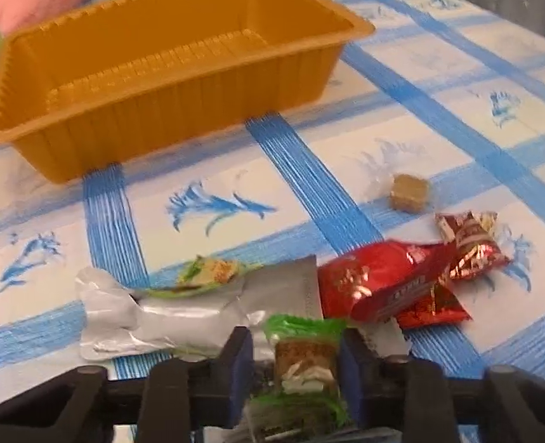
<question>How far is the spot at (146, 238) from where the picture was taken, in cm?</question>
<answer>Looks like 25.6 centimeters.</answer>
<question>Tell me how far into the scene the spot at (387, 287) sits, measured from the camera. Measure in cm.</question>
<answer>The spot at (387, 287) sits about 16.2 centimeters away.</answer>
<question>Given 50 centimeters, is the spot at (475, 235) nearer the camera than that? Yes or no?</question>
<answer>Yes.</answer>
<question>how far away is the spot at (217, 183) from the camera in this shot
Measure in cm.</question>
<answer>28.5 centimeters, roughly.</answer>
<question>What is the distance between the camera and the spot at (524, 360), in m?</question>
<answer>The camera is 0.177 meters from the spot at (524, 360).</answer>
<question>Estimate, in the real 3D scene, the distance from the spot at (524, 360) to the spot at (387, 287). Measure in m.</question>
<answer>Close to 0.078 meters.</answer>
